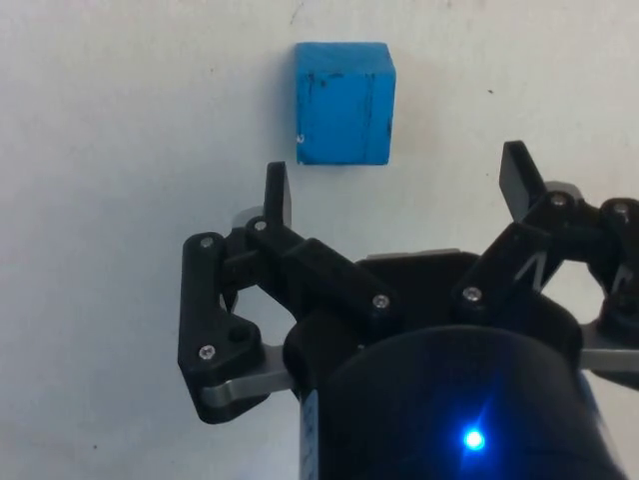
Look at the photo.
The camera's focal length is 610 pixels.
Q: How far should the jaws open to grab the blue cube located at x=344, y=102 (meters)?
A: Roughly 0.048m.
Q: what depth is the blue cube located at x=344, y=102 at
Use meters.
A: The blue cube located at x=344, y=102 sits about 0.301m away.
